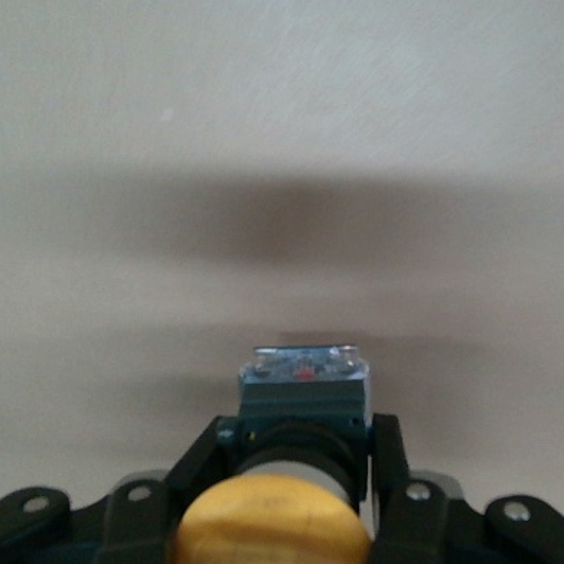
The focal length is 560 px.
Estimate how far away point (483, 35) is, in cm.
18.0
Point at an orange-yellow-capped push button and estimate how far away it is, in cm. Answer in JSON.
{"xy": [260, 531], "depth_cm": 10.0}
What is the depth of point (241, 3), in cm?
17.7
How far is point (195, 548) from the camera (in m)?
0.101
